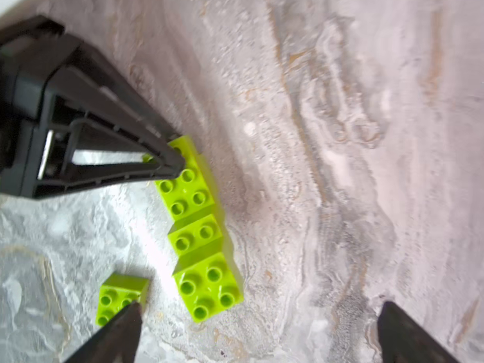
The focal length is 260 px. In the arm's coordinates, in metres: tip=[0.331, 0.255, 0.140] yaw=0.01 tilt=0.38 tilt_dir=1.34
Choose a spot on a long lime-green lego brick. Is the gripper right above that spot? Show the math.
Long lime-green lego brick: pixel (206, 273)
Where the gripper would land: (242, 215)
Offset right in the picture ≈ -0.023 m
Offset up in the picture ≈ -0.008 m
Picture right, in the arm's axes = (cos(yaw), sin(yaw)) = (cos(0.01), sin(0.01)) = (1.000, 0.010)
Picture up, in the arm's axes = (-sin(yaw), cos(yaw)) = (-0.010, 1.000)
Move = offset right × picture right + offset up × picture up = -0.023 × (1.000, 0.010) + (-0.008) × (-0.010, 1.000) = (-0.023, -0.008) m
New position = tip + move = (0.331, 0.255) + (-0.023, -0.008) = (0.308, 0.247) m
Distance to move = √((-0.023)² + (-0.008)²) = 0.024 m
Lined up (within 0.02 m)? 0.024 ≥ 0.02, so no
